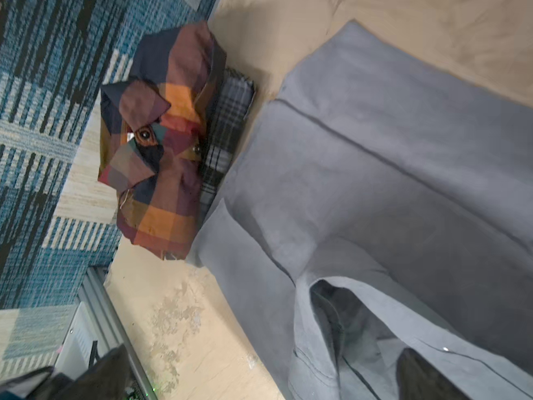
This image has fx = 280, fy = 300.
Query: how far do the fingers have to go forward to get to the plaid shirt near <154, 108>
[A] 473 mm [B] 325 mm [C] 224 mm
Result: B
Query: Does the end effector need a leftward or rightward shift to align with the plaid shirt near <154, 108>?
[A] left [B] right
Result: A
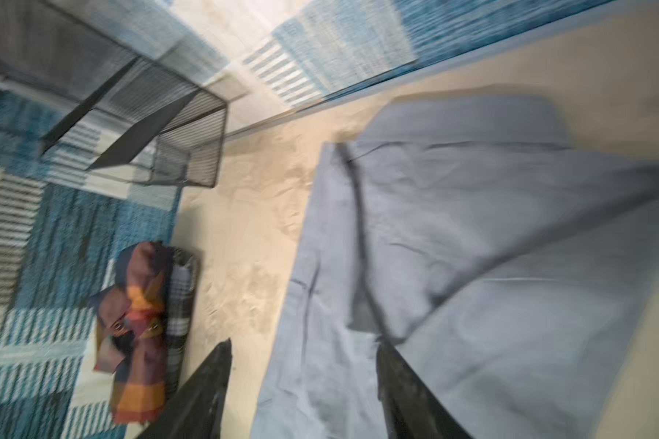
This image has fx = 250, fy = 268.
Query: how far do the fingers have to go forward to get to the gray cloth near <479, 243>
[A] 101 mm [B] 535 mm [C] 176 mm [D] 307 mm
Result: A
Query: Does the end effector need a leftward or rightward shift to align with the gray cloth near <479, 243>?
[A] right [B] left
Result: A
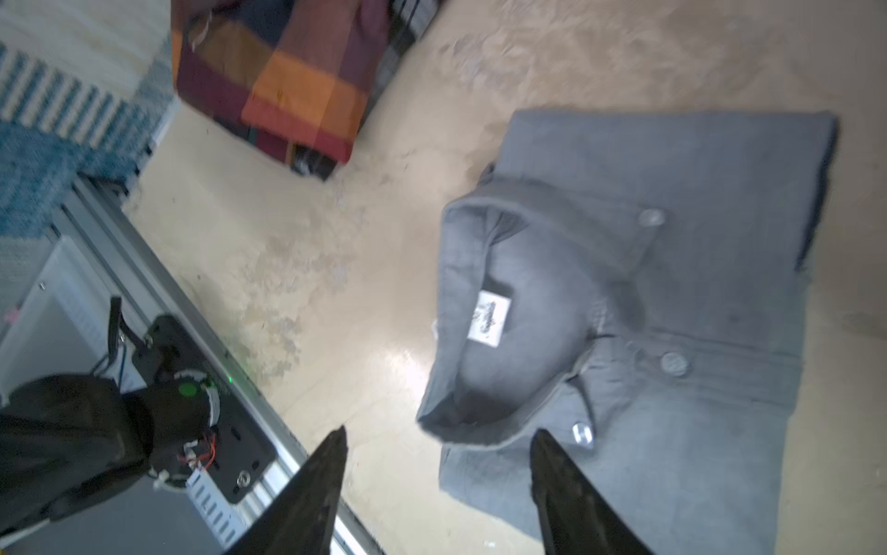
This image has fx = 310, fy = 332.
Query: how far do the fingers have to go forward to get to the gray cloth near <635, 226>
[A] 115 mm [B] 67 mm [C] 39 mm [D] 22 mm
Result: A
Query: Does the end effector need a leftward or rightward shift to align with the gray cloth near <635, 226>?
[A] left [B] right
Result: B
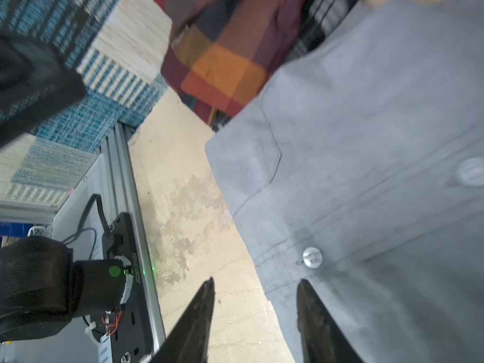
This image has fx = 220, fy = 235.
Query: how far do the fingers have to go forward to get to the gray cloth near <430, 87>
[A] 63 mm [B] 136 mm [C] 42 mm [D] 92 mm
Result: A
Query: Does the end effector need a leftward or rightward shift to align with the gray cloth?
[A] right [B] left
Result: A
